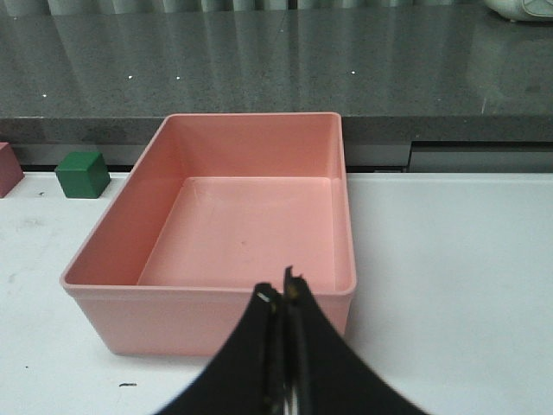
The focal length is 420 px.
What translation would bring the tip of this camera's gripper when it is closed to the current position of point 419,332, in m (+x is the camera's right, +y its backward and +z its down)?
(0.137, -0.294, 0.097)

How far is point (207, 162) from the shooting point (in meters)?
0.63

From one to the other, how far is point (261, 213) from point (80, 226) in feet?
0.79

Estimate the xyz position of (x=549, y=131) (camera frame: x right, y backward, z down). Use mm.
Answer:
(364, -568, -87)

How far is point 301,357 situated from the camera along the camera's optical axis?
78mm

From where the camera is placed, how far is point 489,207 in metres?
0.55

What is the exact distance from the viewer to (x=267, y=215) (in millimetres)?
560

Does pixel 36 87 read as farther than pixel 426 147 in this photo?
Yes

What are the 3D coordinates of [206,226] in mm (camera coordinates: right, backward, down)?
(-87, -548, 38)

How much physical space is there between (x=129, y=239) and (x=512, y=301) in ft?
1.32

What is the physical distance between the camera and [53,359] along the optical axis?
40.8 centimetres

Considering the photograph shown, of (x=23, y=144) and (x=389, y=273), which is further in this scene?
(x=23, y=144)

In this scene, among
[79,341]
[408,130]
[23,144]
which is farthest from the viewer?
[23,144]

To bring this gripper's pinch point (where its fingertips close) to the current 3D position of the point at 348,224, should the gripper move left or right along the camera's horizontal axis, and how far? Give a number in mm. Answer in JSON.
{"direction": "right", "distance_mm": 65}

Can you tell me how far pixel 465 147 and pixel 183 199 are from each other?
1.336 ft

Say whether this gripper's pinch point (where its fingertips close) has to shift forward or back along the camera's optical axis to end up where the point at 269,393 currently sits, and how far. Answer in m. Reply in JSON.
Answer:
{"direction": "back", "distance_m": 0.048}

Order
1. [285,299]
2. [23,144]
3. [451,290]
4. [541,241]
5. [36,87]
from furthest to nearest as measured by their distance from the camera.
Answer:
[36,87] → [23,144] → [541,241] → [451,290] → [285,299]

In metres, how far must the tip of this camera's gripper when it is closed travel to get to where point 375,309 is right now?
0.34

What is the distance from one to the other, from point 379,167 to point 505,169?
17.8cm

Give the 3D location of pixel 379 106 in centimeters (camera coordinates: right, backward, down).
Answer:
(15.0, -60.5, -12.8)

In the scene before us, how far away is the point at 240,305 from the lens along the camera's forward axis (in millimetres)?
341

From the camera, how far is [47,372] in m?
0.40

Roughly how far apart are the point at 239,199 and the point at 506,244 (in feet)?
1.10

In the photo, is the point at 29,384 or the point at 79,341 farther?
the point at 79,341

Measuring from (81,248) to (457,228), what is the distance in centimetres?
42.2

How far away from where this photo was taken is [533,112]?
56.4 centimetres

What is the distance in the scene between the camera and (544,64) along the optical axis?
2.287 feet
